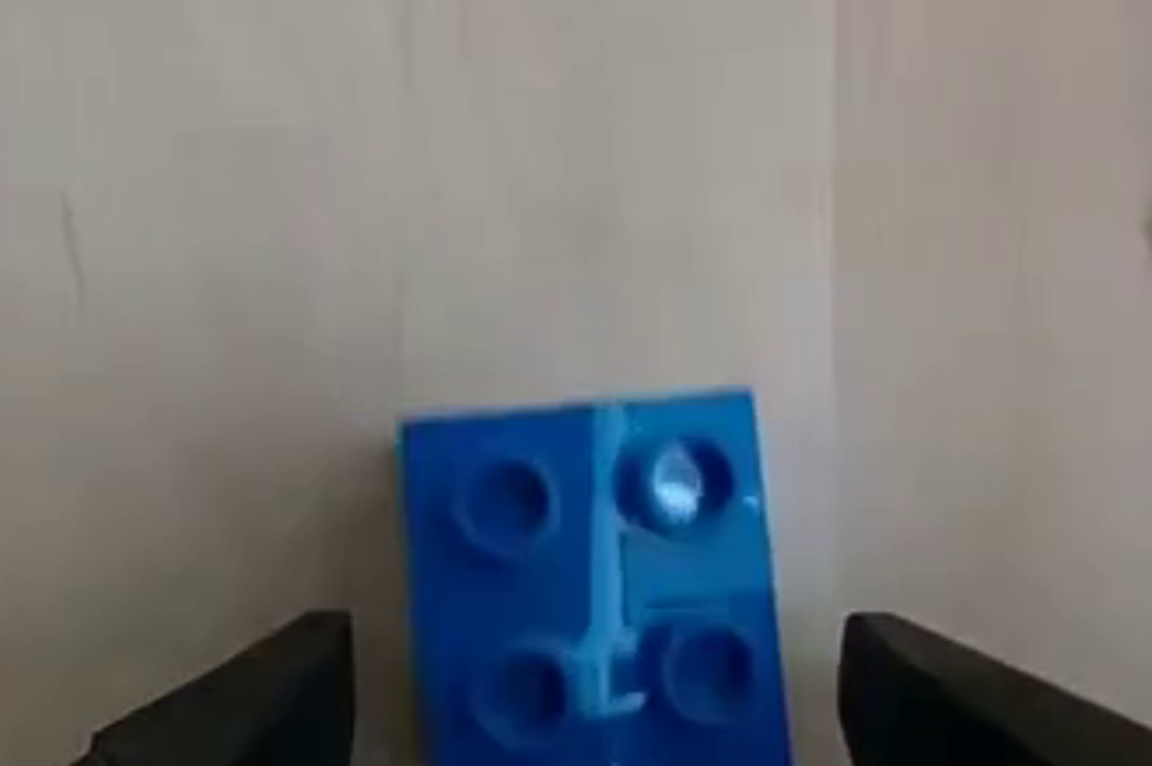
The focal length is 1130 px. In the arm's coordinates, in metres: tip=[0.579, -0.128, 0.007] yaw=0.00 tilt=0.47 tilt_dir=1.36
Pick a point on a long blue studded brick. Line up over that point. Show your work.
Long blue studded brick: at (614, 743)
Spot straight below the gripper: (617, 651)
Gap right in the picture ≈ -0.004 m
Gap up in the picture ≈ -0.006 m
Picture right, in the arm's axes = (cos(yaw), sin(yaw)) = (cos(0.00), sin(0.00)) = (1.000, 0.000)
Picture up, in the arm's axes = (-sin(yaw), cos(yaw)) = (0.000, 1.000)
Move = gap right · picture right + gap up · picture up = -0.004 · (1.000, 0.000) + (-0.006) · (0.000, 1.000) = (-0.004, -0.006) m
Target = tip + move = (0.579, -0.128) + (-0.004, -0.006) = (0.575, -0.134) m
Distance to move = √((-0.004)² + (-0.006)²) = 0.007 m
Lined up already (within 0.02 m)? 0.007 < 0.02, so yes
